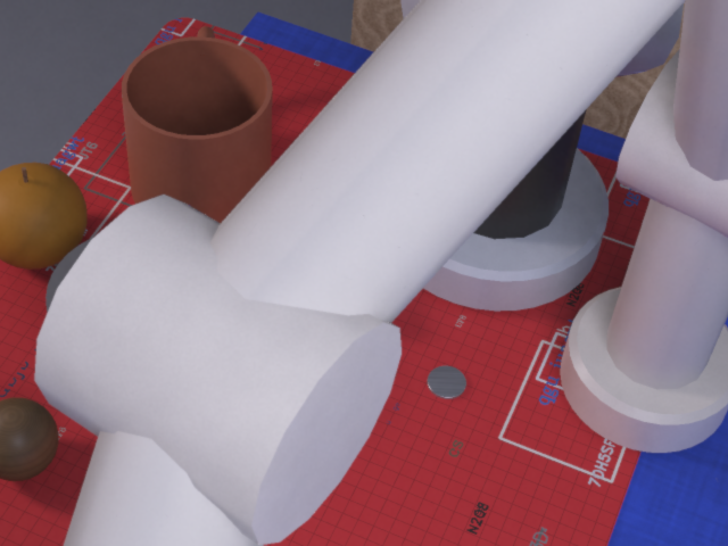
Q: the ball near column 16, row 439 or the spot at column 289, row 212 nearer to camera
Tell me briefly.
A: The spot at column 289, row 212 is nearer the lens.
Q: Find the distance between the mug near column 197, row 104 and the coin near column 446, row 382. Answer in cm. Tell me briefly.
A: Somewhere around 24.2cm.
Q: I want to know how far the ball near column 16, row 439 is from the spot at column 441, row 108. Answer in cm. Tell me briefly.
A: Around 39.4cm, point to point.
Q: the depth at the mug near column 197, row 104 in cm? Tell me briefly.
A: Approximately 86.3cm.
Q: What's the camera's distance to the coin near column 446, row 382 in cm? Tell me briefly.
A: I'd estimate 77.2cm.
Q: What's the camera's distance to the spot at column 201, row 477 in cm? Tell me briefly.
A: It's roughly 37.2cm from the lens.
